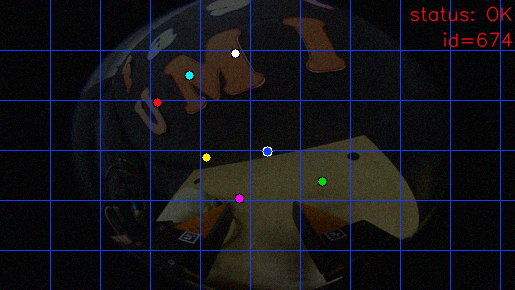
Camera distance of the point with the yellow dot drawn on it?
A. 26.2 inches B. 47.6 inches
A
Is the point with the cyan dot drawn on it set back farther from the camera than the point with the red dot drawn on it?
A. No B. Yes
A
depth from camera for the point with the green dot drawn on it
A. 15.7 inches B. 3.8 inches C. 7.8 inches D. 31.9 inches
A
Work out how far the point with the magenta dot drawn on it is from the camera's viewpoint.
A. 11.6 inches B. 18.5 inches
B
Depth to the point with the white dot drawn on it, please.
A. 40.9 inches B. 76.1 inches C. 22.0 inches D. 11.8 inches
D
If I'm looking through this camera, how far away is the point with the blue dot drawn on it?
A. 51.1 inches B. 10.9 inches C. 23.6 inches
C
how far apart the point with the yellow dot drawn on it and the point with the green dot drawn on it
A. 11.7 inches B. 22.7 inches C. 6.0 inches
B
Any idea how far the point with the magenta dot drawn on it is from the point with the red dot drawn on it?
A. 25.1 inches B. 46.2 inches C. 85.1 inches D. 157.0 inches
A
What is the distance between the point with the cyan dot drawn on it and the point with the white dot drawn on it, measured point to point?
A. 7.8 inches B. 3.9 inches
A
